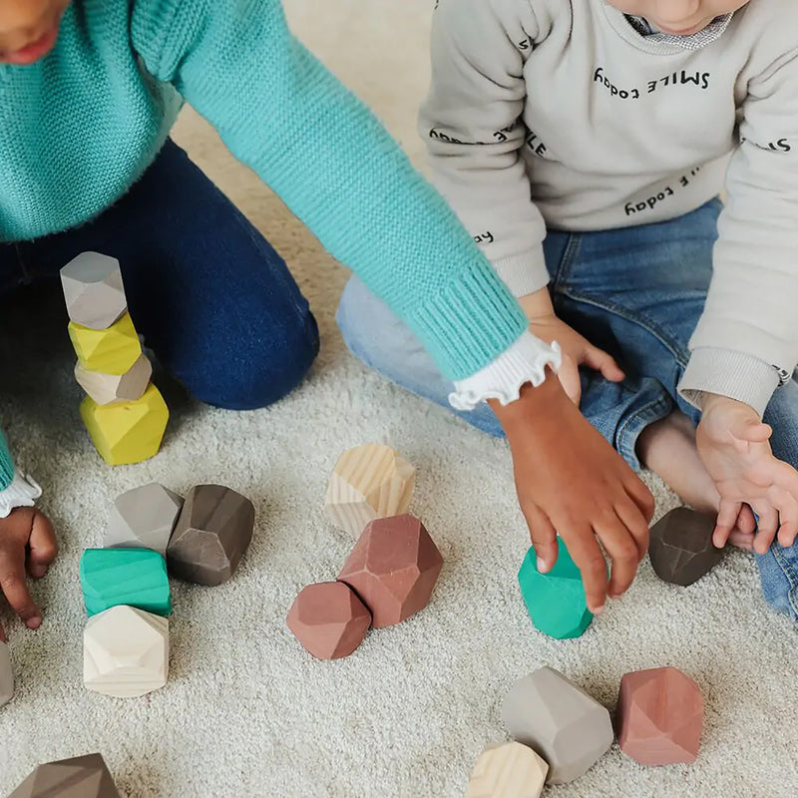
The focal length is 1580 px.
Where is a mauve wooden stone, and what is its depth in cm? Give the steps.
Location: (393, 569)
Edges: (379, 627), (405, 515)
Span in pixels = √((405 - 379)² + (627 - 515)²) = 115 px
True span ≈ 6.2 cm
Depth = focal length × true span / span in pixels = 1580 × 6.2 / 115 = 85.2 cm
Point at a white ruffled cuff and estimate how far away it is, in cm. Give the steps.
Location: (508, 373)
Edges: (451, 404), (559, 344)
Span in pixels = √((559 - 451)² + (404 - 344)²) = 124 px
True span ≈ 6.2 cm
Depth = focal length × true span / span in pixels = 1580 × 6.2 / 124 = 79.0 cm
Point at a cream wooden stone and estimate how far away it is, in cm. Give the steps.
Location: (369, 487)
Edges: (330, 516), (404, 459)
Span in pixels = √((404 - 330)² + (516 - 459)²) = 93 px
True span ≈ 5.3 cm
Depth = focal length × true span / span in pixels = 1580 × 5.3 / 93 = 90.0 cm
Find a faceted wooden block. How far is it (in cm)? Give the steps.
Location: (558, 723)
Edges: (518, 682), (596, 761)
Span in pixels = √((596 - 518)² + (761 - 682)²) = 111 px
True span ≈ 5.6 cm
Depth = focal length × true span / span in pixels = 1580 × 5.6 / 111 = 79.7 cm
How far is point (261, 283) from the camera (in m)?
1.00
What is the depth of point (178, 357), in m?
0.98
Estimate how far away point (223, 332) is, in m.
0.98
